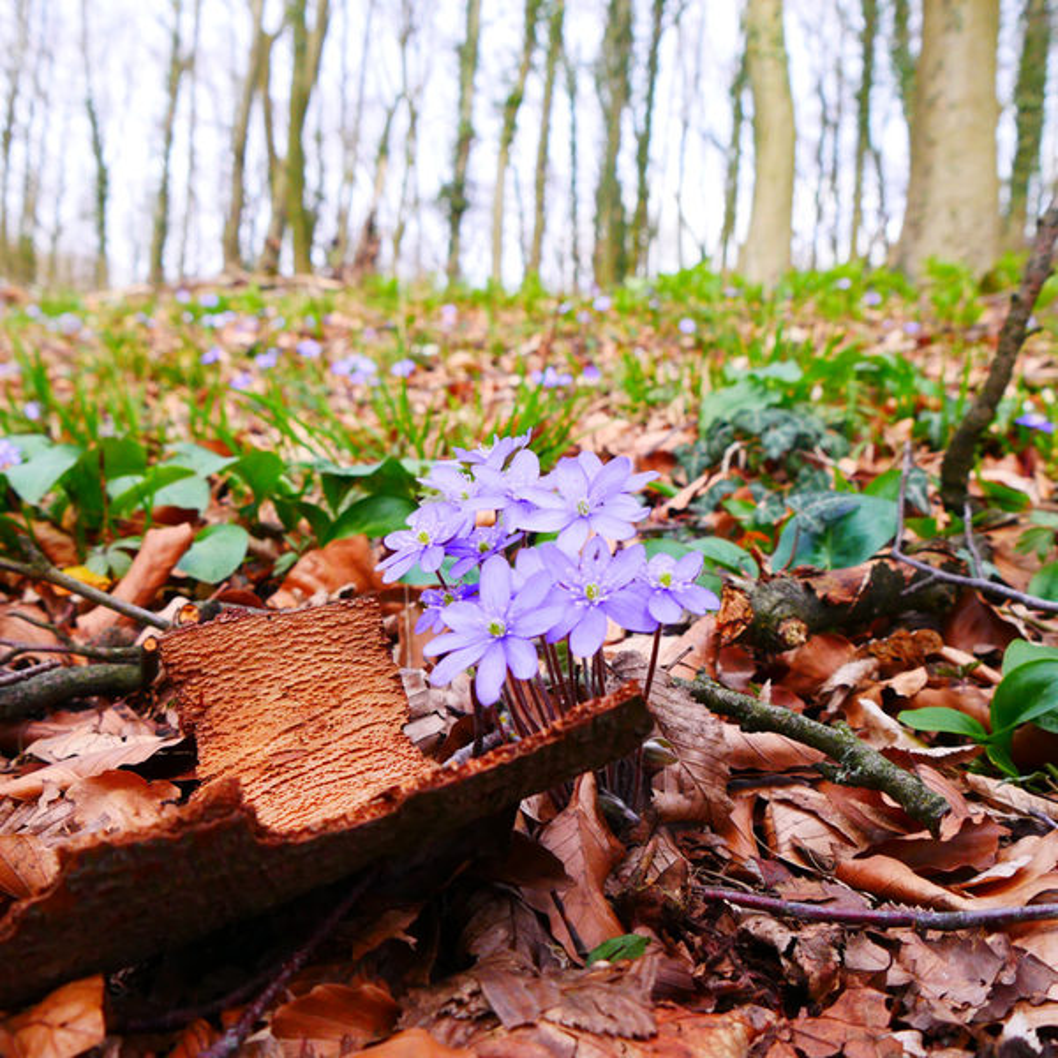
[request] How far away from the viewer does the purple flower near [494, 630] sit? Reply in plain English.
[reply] I'd estimate 228 millimeters.
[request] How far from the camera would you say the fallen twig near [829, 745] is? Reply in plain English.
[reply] Roughly 307 millimeters from the viewpoint.
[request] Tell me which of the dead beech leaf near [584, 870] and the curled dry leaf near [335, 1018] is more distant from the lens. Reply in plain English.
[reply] The dead beech leaf is further.
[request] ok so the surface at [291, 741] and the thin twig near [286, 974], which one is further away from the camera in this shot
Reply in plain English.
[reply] The surface at [291, 741].
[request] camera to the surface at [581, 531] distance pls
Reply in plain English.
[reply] It's 242 millimeters away.
